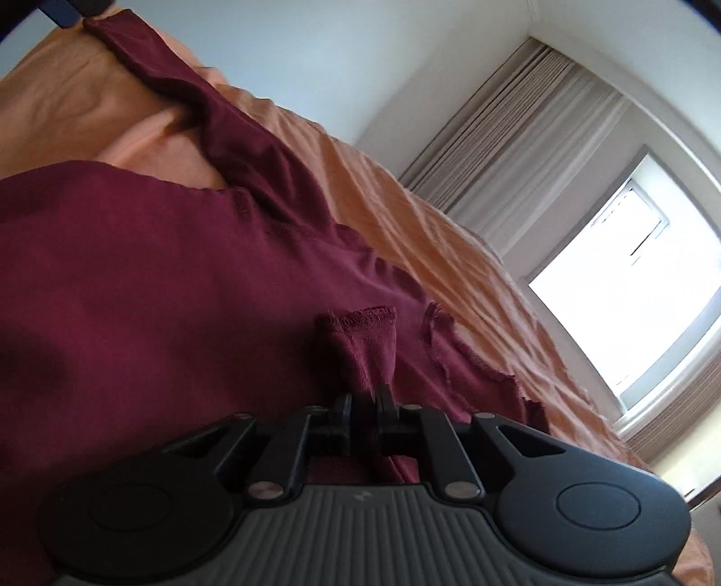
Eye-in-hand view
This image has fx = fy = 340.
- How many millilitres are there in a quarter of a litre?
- 250 millilitres
- What's the as-the-crow-flies distance from the ribbed grey panel at x=365, y=532 to the spot at pixel x=298, y=95?
- roughly 2.00 m
- What's the distance to the ribbed grey panel at x=365, y=532 from the camera position?
- It's 0.05 m away.
- Need depth of the spot at pixel x=553, y=199 from the camera.
- Around 2.19 m.
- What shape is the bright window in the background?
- Rectangular
- The spot at pixel x=298, y=95 vs the spot at pixel x=543, y=255, which is nearer the lens?
- It's the spot at pixel x=298, y=95.
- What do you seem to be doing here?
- Handling or folding a maroon garment
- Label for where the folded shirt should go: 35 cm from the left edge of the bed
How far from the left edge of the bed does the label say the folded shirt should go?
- 35 cm
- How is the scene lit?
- Daylight comes through a very bright, overexposed window, leaving the foreground fairly dim.
